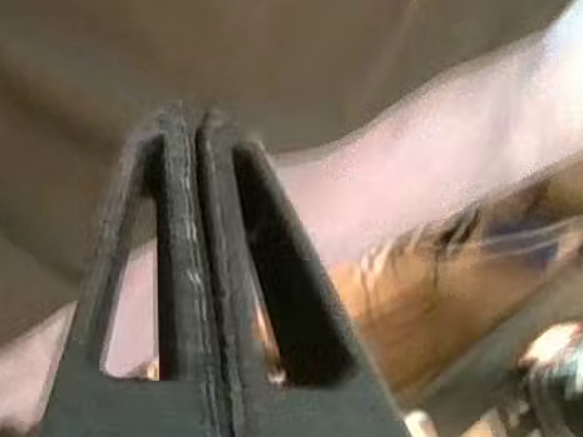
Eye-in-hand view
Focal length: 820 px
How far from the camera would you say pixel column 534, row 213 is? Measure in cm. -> 148.7 cm.
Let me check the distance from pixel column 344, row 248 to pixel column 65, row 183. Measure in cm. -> 21.1 cm.
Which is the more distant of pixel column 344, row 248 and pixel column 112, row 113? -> Pixel column 344, row 248.
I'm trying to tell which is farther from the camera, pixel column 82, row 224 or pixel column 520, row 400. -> Pixel column 520, row 400.
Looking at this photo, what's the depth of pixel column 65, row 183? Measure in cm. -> 28.0 cm.
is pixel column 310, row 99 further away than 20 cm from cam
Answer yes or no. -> Yes.
